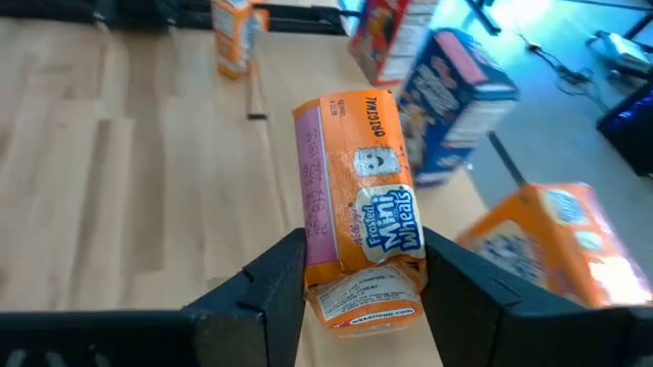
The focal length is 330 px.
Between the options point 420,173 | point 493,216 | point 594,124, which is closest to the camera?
point 493,216

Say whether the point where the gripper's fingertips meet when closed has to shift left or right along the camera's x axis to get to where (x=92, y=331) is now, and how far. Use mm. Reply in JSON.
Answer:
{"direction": "left", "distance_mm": 37}

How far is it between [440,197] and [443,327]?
251 millimetres

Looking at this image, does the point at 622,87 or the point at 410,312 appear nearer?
the point at 410,312

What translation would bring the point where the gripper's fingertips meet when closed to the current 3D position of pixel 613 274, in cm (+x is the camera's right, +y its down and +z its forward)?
(12.5, 2.5, 4.9)

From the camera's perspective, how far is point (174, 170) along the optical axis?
1.437 ft

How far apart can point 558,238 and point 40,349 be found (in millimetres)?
200

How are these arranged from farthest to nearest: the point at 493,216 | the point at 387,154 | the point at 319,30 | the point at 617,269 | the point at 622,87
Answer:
the point at 622,87 > the point at 319,30 > the point at 493,216 > the point at 617,269 > the point at 387,154

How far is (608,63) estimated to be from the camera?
2.856 metres

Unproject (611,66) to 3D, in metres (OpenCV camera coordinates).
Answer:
(2.393, -1.009, 2.813)

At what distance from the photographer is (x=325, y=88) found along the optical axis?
1.220 feet

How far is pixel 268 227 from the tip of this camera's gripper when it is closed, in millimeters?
330

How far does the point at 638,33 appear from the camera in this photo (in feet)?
9.307

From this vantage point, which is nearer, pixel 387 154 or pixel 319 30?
pixel 387 154

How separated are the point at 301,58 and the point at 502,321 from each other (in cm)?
38.2

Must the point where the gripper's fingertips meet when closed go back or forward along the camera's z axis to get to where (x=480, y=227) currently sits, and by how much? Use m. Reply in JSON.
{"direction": "forward", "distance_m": 0.112}

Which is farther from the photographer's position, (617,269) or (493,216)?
(493,216)

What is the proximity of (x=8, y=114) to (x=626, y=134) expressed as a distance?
2.890 metres

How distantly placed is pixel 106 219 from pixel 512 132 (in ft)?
7.149

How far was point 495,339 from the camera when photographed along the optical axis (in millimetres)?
60

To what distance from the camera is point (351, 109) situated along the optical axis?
0.356 ft

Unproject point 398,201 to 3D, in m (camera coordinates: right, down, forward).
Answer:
(0.019, 0.005, 0.094)

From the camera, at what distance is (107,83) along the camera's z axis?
1.616 ft

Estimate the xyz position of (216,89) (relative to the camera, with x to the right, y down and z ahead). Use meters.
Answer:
(-0.189, -0.155, 0.538)

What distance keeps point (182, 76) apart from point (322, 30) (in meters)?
0.303

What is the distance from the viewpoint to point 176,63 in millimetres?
549

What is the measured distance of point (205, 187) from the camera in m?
0.435
